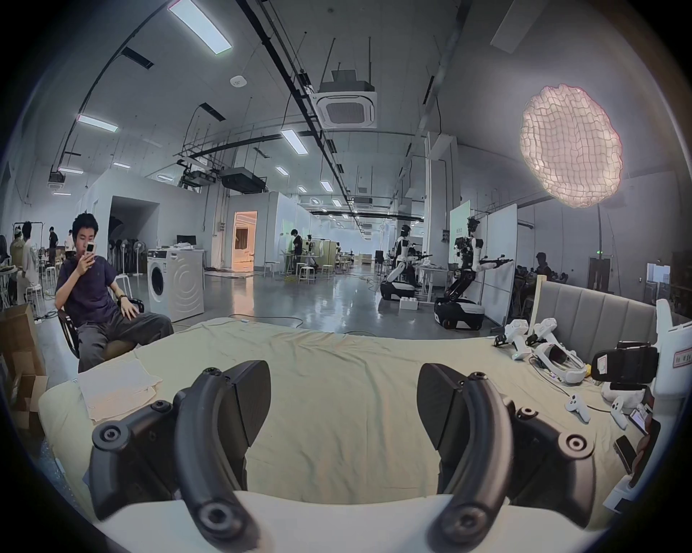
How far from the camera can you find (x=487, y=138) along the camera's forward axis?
4309 mm

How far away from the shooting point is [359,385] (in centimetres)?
58.3

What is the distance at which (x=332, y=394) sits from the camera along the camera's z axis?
529mm

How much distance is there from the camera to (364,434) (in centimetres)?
38.0

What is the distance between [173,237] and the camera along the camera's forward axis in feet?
16.293

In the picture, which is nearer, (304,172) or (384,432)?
(384,432)

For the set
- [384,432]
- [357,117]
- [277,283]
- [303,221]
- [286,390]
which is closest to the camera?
[384,432]

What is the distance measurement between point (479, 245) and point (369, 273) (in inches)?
182.97

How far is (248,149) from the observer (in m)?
5.603

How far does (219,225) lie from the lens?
6281 millimetres

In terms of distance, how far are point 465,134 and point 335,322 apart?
6.569 meters

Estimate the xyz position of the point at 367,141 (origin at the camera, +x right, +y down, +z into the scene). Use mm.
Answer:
(689, -4587, 5903)

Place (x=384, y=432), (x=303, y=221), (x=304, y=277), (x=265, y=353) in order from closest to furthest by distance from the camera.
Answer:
(x=384, y=432)
(x=265, y=353)
(x=304, y=277)
(x=303, y=221)

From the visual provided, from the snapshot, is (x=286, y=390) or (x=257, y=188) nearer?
(x=286, y=390)

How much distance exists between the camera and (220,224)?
630.8cm

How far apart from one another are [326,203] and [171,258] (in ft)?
22.232

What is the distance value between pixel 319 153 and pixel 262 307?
215.62 inches

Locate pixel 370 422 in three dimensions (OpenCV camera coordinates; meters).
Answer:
(0.059, 0.360, 0.420)

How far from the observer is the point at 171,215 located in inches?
188.78

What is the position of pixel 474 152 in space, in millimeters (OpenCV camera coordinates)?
(4408, -4312, 5250)

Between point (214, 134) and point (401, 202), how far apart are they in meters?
7.058

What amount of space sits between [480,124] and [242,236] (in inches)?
342.49

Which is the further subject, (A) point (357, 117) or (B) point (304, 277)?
(B) point (304, 277)
